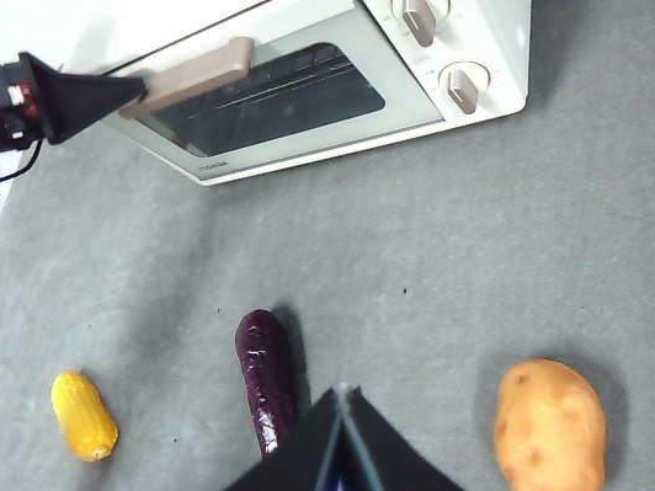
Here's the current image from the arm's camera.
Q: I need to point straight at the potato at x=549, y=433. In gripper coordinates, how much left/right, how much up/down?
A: right by 11.8 cm / down by 12.0 cm
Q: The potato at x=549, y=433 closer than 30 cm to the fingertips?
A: yes
